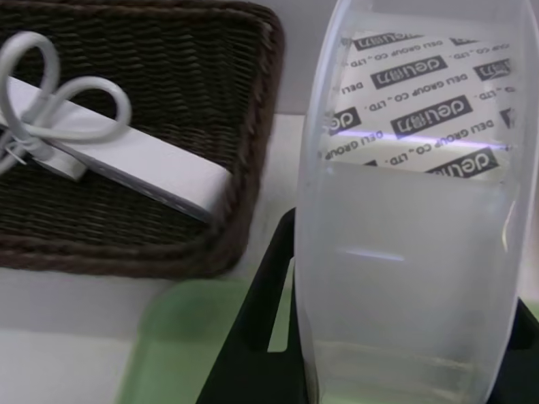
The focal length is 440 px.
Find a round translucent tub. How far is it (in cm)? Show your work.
Pixel: (418, 255)
Opposite edges: (297, 197), (527, 226)
Span in the image = √((527 − 297)² + (226 − 197)²) = 232 px
Actual span ≈ 3.3 cm
Depth = focal length × actual span / span in the image = 440 × 3.3 / 232 = 6.3 cm
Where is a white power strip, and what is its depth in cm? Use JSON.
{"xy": [125, 153], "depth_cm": 28.3}
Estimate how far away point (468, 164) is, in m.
0.063
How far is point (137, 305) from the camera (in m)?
0.314
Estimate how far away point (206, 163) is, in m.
0.281
